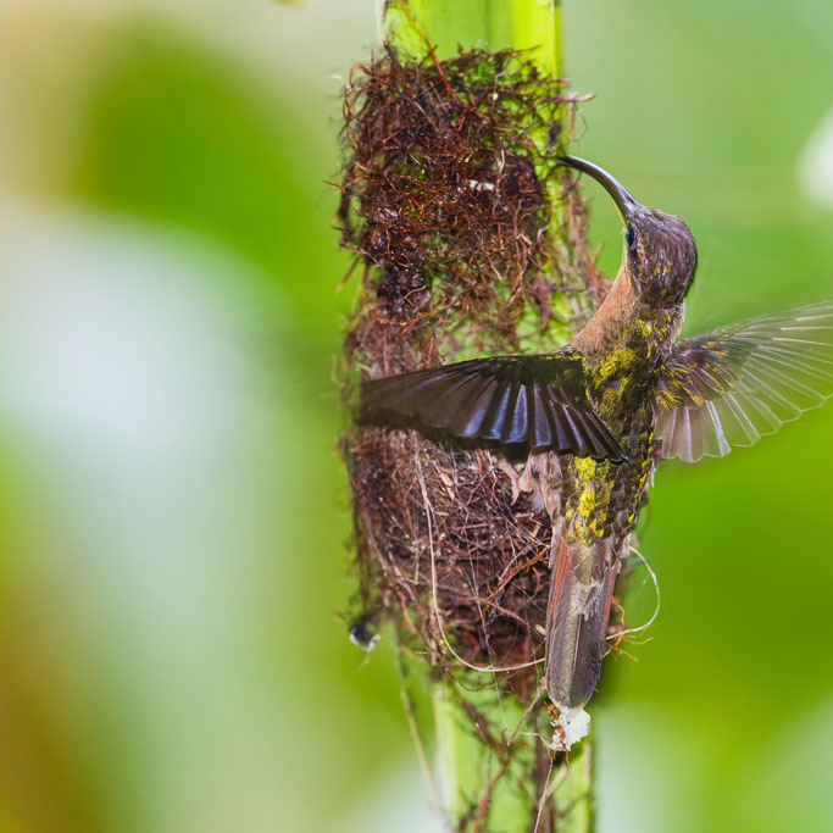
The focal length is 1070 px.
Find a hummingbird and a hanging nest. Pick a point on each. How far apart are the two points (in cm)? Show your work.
Hummingbird: at (637, 406), depth ≈ 21.6 cm
Hanging nest: at (454, 304), depth ≈ 19.7 cm
Offset in the image plane ≈ 4.1 cm
Depth offset = 21.6 − 19.7 = 1.9 cm
Total distance = √(offset in the image plane² + depth offset²) = √(4.1² + 1.9²) = 4.5 cm
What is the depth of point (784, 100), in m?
0.288
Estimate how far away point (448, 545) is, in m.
0.200
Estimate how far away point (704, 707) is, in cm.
28.6
